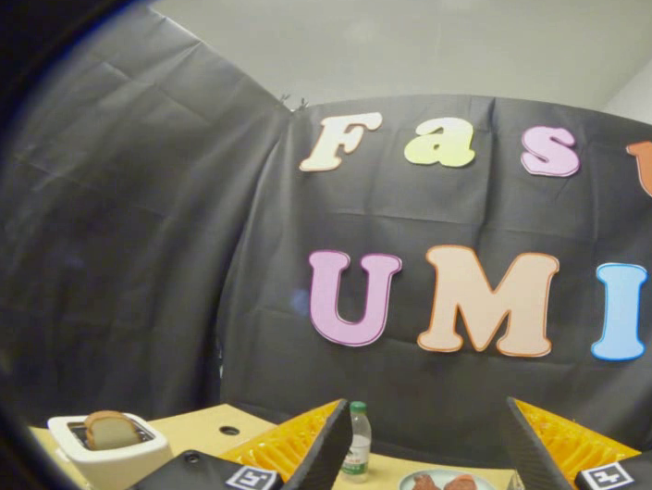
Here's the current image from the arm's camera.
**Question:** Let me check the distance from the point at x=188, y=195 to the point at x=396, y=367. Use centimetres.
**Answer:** 95.3 centimetres

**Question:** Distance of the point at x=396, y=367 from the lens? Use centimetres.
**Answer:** 73.8 centimetres

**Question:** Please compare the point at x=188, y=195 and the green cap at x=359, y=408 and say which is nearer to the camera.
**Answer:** the green cap at x=359, y=408

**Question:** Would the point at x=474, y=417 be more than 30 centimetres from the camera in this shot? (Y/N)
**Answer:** Y

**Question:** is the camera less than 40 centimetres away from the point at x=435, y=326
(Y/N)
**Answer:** N

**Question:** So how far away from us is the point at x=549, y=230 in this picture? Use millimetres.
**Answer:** 655 millimetres

